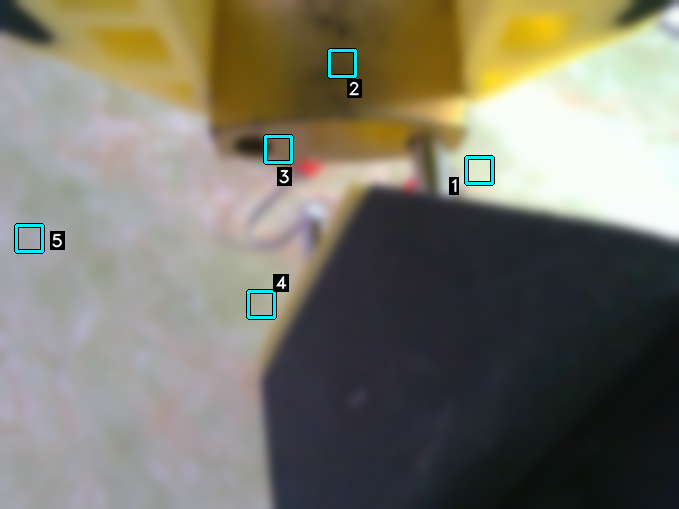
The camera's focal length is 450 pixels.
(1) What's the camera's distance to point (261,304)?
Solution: The depth is 0.312 m.
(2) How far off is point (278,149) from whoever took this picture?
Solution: About 0.088 m.
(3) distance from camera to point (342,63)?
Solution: Its depth is about 0.076 m.
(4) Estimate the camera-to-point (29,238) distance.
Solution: About 0.362 m from the camera.
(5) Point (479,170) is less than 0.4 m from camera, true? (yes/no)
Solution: yes
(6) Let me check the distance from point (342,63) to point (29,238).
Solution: About 0.383 m apart.
